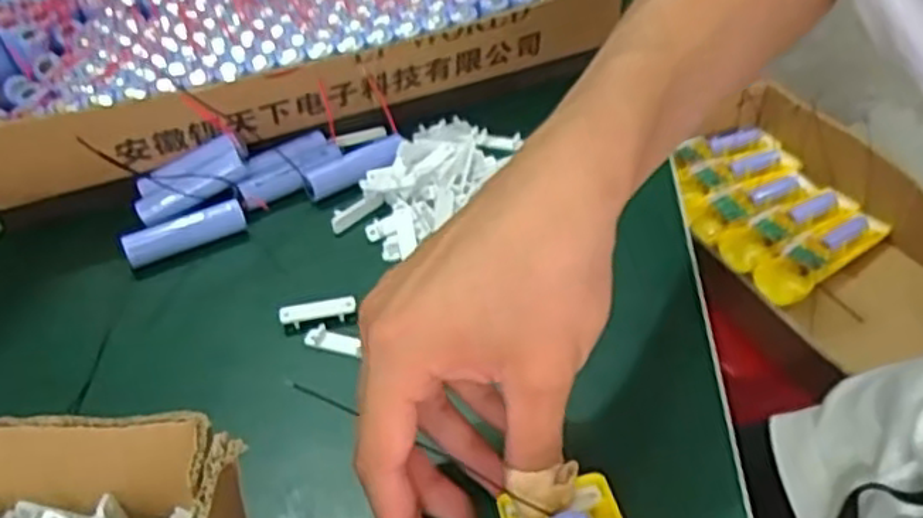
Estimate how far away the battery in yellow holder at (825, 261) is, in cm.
83.8
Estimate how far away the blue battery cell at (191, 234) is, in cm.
47.5
